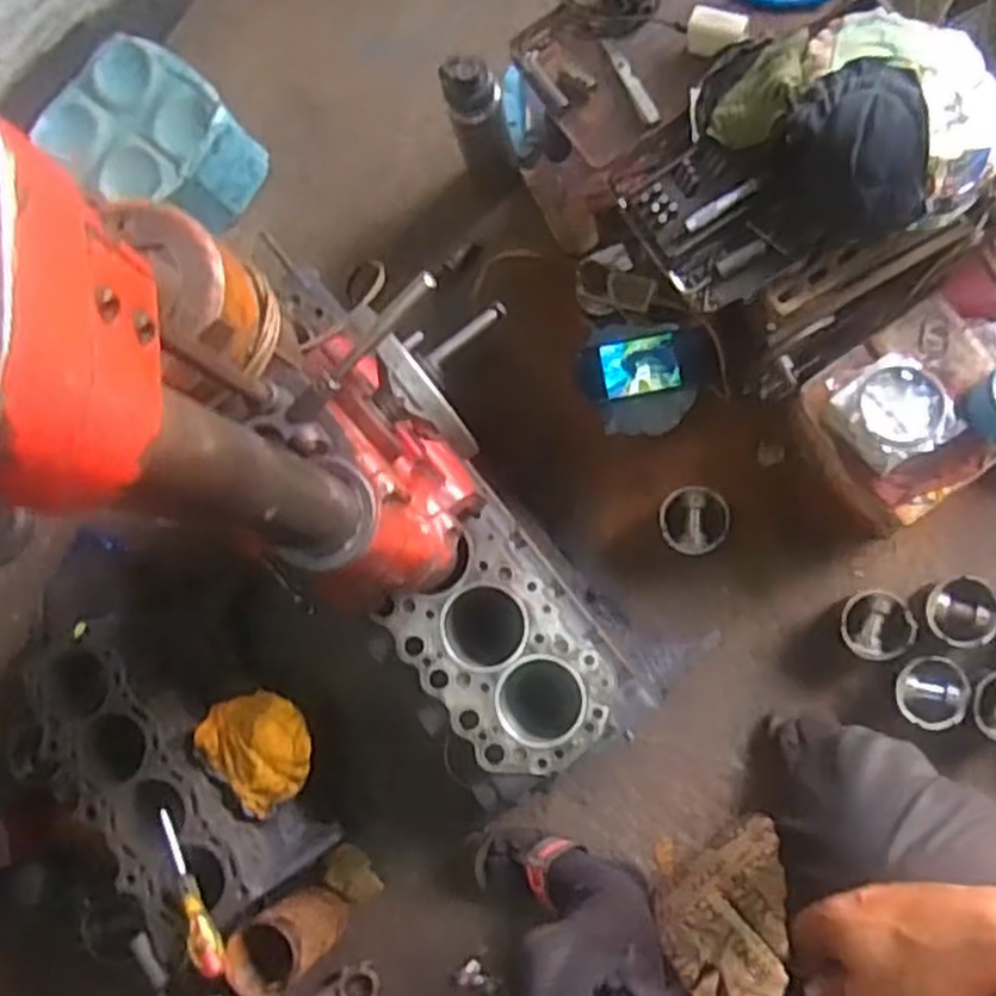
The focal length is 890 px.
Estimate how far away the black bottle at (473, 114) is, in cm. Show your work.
Opposite edges: (463, 56), (493, 188)
Real span ≈ 19.1 cm
Span in pixels = √((493 - 463)² + (188 - 56)²) = 135 px
Depth = focal length · real span / span in pixels = 890 · 19.1 / 135 = 125.9 cm
